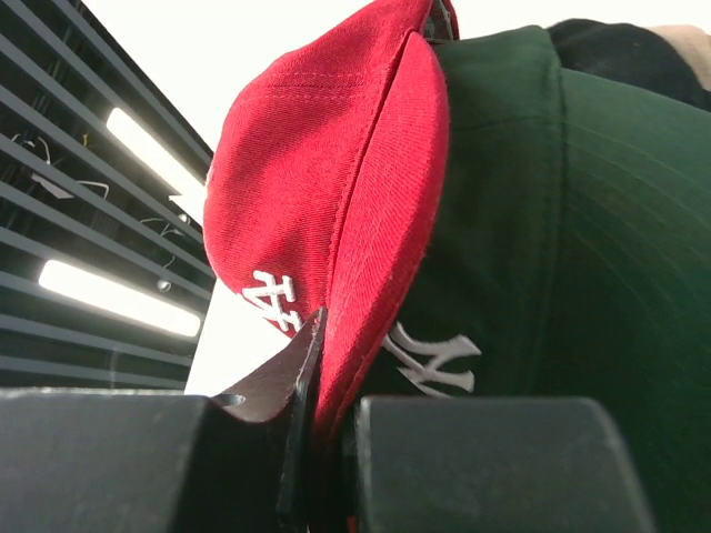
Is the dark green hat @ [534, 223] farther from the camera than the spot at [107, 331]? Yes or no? no
